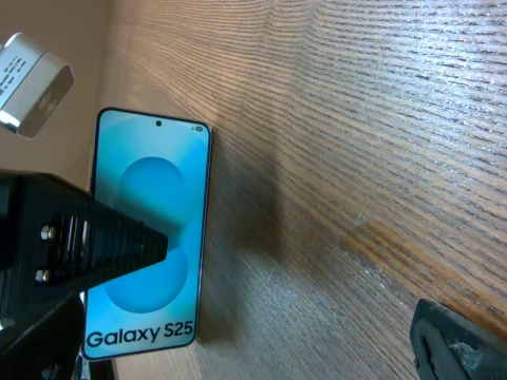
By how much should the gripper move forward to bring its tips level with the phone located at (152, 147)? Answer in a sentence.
In the gripper's forward direction, the gap from the tips to the phone located at (152, 147) measures 121 mm.
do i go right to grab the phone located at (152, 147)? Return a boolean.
False
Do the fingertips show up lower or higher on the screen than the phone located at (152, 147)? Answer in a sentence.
In the camera image, the fingertips appear lower than the phone located at (152, 147).
